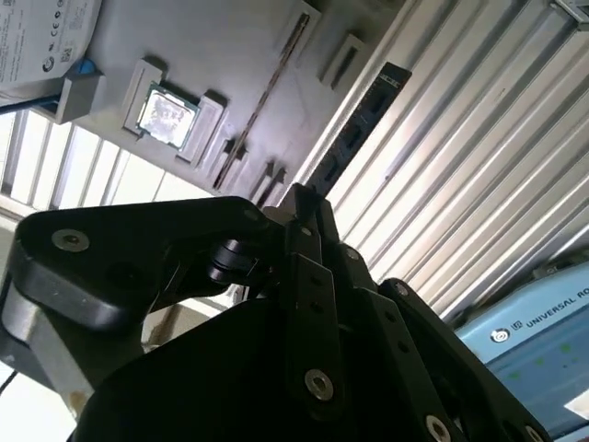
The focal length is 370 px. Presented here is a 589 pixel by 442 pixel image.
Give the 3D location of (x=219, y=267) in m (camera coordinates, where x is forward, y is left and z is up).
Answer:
(0.107, 0.022, -0.014)

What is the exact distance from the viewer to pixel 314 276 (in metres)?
0.093

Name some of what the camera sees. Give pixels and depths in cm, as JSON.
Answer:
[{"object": "ram", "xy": [358, 124], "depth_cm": 14.0}]

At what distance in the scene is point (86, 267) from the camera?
0.224ft

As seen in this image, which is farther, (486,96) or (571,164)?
(571,164)

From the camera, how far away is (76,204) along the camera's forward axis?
0.319 meters

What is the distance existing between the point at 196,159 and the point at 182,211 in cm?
19.2

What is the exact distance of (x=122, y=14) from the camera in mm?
240

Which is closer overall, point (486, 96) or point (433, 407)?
point (433, 407)

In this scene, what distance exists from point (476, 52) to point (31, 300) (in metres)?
0.291

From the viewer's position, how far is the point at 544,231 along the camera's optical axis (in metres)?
0.322

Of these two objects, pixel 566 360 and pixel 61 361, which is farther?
pixel 566 360

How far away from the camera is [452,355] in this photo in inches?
3.65

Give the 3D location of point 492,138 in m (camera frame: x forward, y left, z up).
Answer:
(0.283, -0.156, 0.064)

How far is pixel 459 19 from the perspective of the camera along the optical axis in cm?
24.5

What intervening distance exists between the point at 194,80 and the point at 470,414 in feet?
0.834

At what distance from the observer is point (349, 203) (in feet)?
1.024

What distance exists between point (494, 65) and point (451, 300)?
0.217 metres
